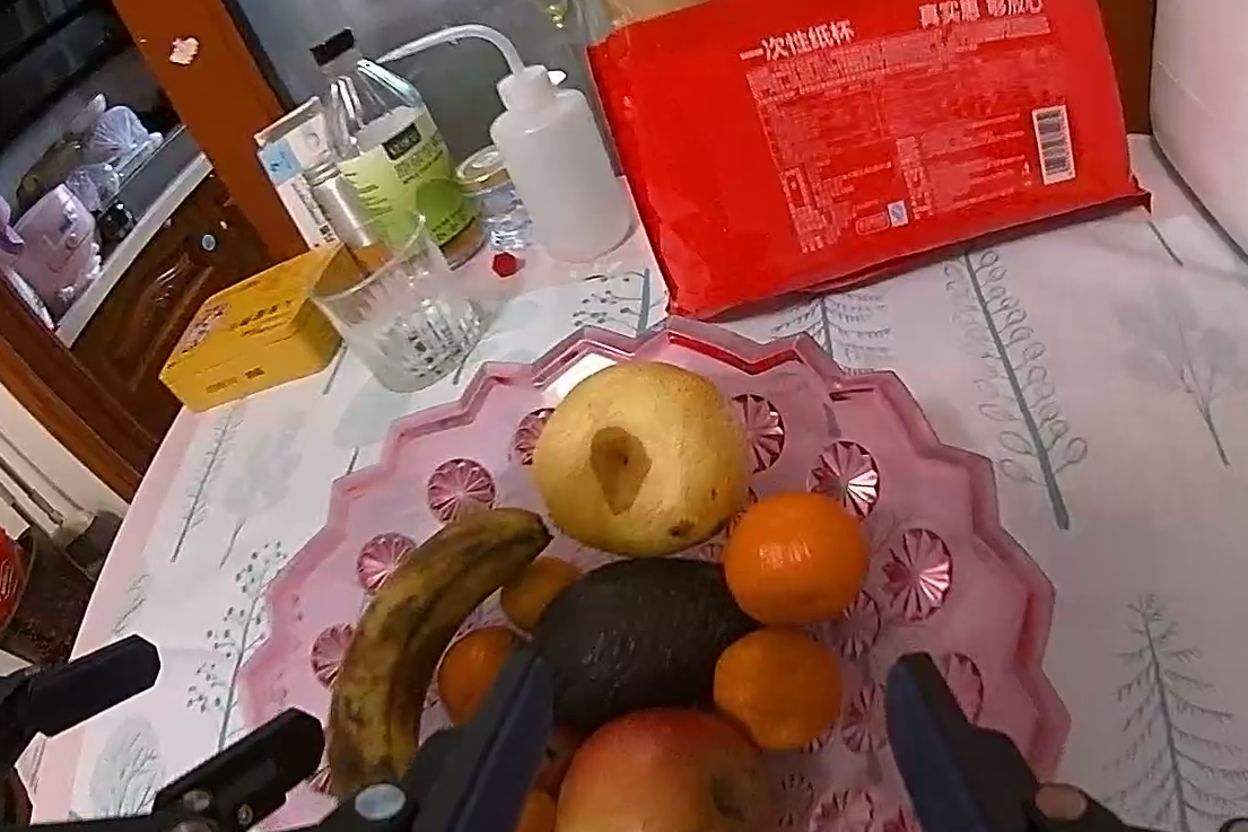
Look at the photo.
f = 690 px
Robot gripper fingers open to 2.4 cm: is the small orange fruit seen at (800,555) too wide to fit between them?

yes

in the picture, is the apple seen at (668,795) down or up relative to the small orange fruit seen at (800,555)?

down

